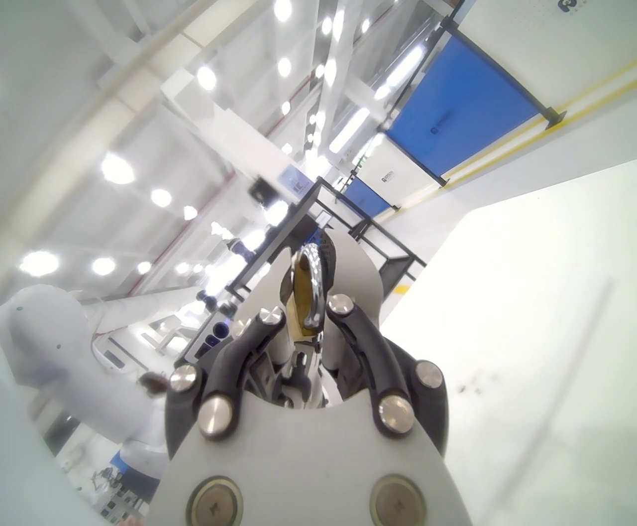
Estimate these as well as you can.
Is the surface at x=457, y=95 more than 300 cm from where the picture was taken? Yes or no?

No

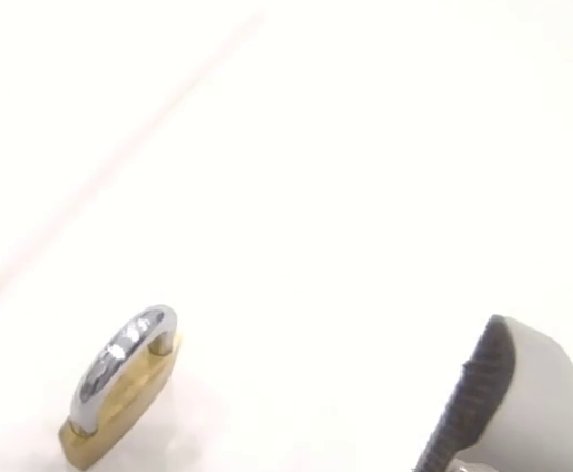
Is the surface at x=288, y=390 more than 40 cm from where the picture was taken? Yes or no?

No

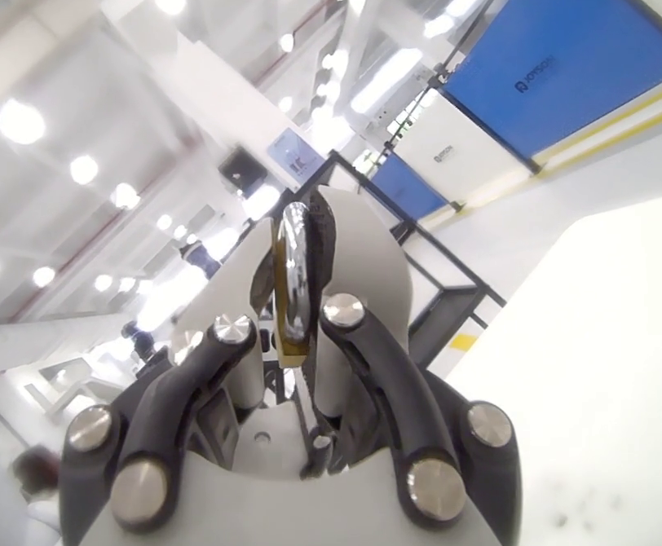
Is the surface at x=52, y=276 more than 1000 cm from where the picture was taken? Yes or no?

No

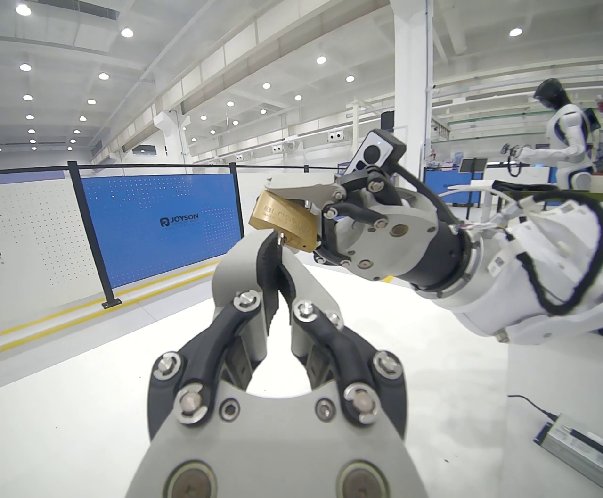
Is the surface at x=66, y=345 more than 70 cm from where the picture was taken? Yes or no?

Yes

